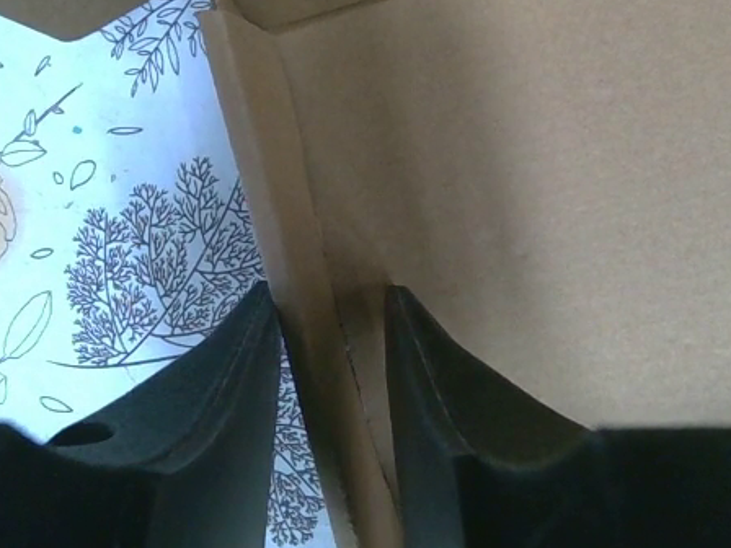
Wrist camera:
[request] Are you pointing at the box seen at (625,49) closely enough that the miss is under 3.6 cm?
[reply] no
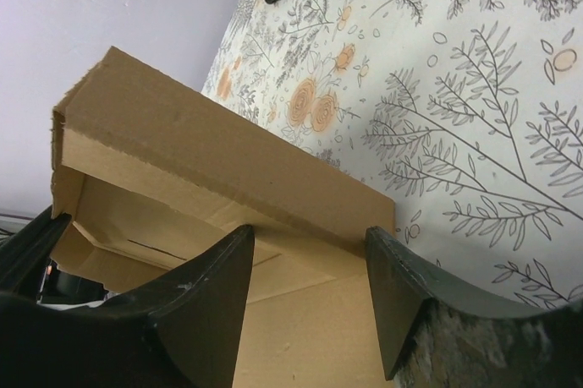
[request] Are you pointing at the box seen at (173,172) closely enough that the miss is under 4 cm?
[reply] no
